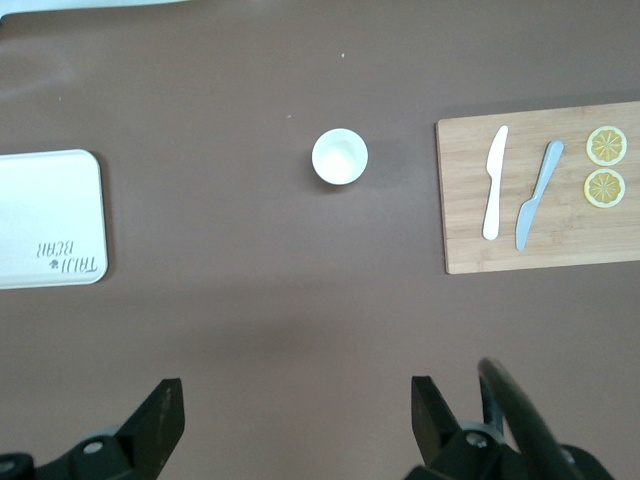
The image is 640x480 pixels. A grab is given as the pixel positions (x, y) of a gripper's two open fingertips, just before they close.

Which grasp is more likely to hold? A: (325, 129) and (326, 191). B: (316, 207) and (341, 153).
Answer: A

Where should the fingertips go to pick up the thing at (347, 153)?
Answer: [[309, 163], [370, 159]]

